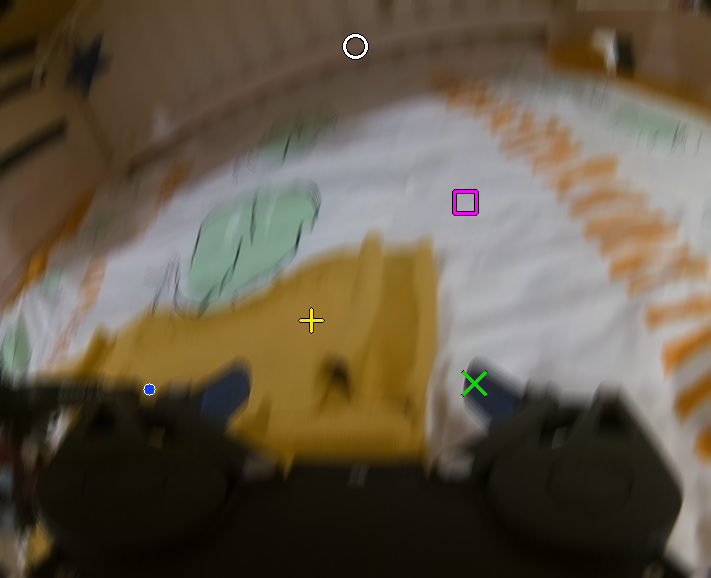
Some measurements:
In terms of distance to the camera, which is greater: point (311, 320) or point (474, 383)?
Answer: point (311, 320)
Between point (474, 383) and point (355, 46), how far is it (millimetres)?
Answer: 1048 mm
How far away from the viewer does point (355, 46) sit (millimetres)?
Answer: 812 mm
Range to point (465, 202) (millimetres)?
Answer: 305 mm
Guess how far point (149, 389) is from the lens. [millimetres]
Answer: 261 mm
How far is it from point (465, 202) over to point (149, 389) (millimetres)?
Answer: 355 mm
